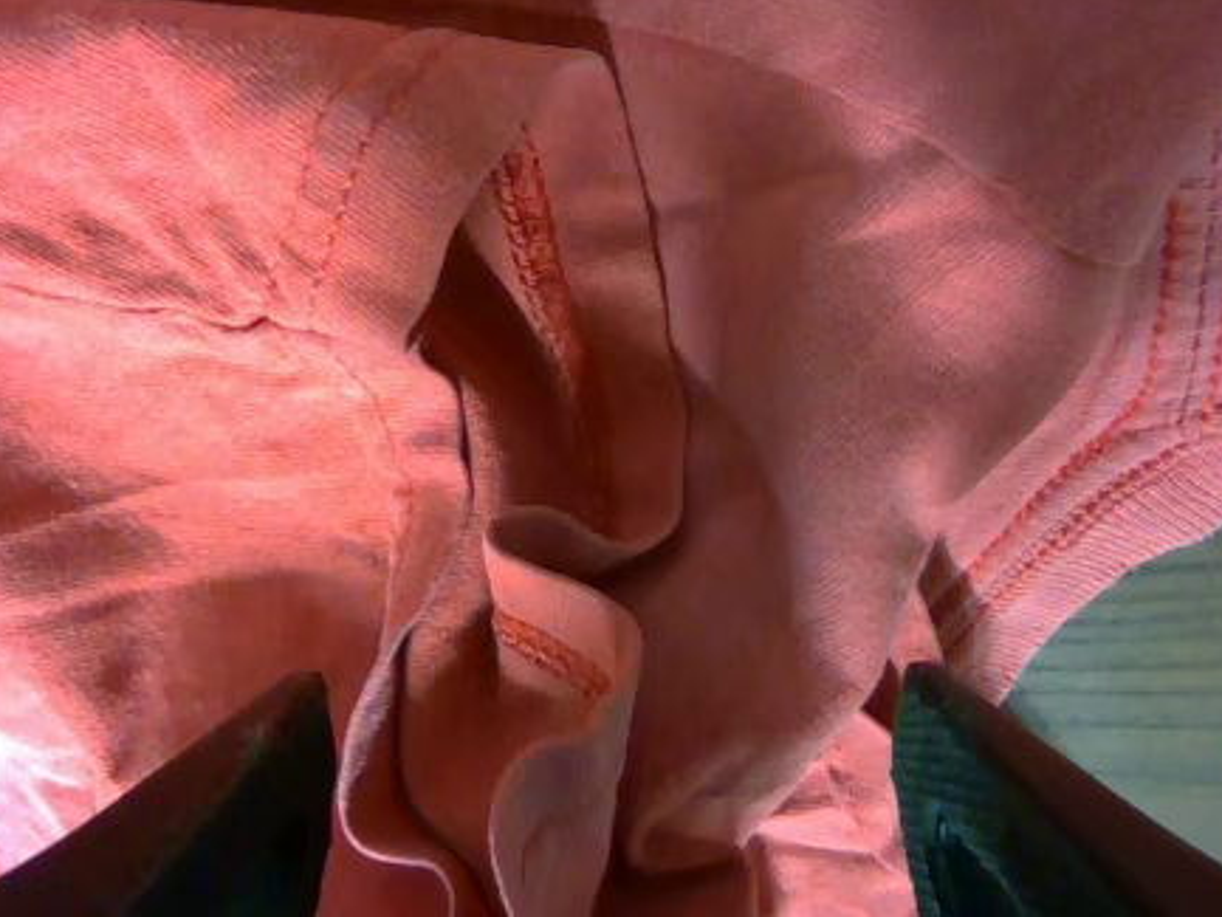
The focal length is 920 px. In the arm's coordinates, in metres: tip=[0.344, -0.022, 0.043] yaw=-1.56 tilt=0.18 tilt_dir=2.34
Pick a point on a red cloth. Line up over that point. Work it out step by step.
Red cloth: pixel (568, 320)
Where the gripper would land: (645, 500)
Error right in the picture ≈ -0.012 m
Error up in the picture ≈ 0.024 m
Picture right, in the arm's axes = (cos(yaw), sin(yaw)) = (cos(-1.56), sin(-1.56)) = (0.011, -1.000)
Picture up, in the arm's axes = (-sin(yaw), cos(yaw)) = (1.000, 0.011)
Move = error right × picture right + error up × picture up = -0.012 × (0.011, -1.000) + 0.024 × (1.000, 0.011) = (0.024, 0.012) m
Goal = tip + move = (0.344, -0.022) + (0.024, 0.012) = (0.368, -0.010) m
Length of the move = √(0.024² + 0.012²) = 0.027 m
Lined up before moving (within 0.02 m)? 0.027 ≥ 0.02, so no
